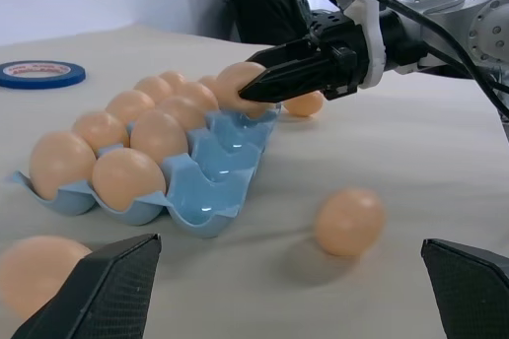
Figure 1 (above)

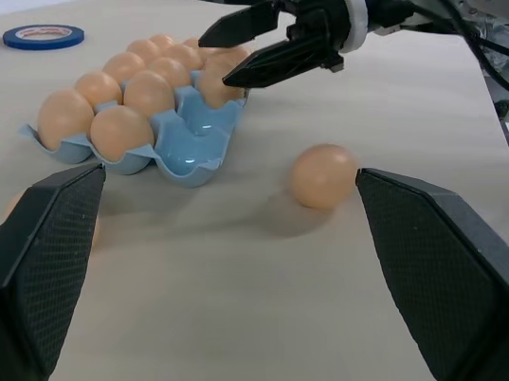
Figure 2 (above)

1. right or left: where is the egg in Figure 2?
left
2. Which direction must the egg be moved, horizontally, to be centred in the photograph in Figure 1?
right
